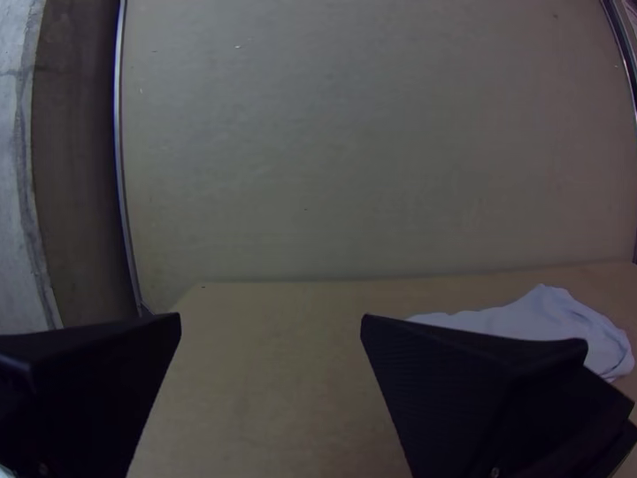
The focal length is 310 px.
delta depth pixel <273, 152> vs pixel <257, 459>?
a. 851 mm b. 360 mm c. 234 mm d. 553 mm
b
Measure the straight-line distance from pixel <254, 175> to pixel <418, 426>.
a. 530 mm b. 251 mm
a
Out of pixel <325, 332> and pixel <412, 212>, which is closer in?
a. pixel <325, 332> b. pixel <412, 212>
a
